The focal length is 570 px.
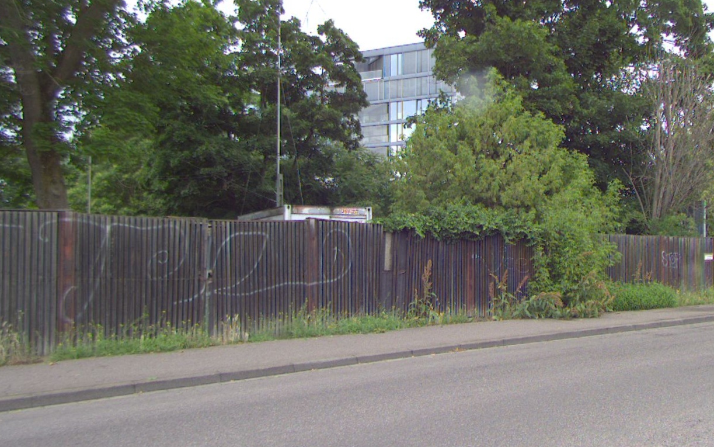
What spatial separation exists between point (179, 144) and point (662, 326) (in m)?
23.2

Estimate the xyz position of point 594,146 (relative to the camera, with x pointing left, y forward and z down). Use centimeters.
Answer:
(-855, 2003, -264)

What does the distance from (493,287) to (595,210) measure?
4.76 metres

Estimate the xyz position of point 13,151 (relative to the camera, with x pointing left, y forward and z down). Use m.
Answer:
(11.17, 20.10, -2.24)

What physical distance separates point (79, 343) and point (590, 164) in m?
16.9

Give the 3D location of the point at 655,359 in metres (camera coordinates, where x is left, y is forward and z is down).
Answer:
(-4.25, 7.76, 1.86)

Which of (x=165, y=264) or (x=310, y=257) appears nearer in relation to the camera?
(x=165, y=264)

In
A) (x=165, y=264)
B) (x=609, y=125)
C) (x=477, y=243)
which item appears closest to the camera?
(x=165, y=264)

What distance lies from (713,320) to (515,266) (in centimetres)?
456

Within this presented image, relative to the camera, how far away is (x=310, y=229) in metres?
11.0

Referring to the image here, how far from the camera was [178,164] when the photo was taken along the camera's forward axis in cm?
3120

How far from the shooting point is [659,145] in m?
18.7

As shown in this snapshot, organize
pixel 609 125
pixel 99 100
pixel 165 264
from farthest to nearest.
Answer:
pixel 609 125 > pixel 99 100 > pixel 165 264

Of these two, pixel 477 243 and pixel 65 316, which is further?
pixel 477 243

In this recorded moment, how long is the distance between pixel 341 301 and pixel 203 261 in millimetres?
2738

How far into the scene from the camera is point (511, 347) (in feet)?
29.2

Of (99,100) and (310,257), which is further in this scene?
(99,100)

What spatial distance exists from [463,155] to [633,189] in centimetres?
742

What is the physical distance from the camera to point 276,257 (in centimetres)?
1054

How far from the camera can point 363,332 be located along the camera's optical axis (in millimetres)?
10207

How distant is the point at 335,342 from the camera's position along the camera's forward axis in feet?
29.7

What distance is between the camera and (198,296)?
385 inches

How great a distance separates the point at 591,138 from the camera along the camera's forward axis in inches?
793
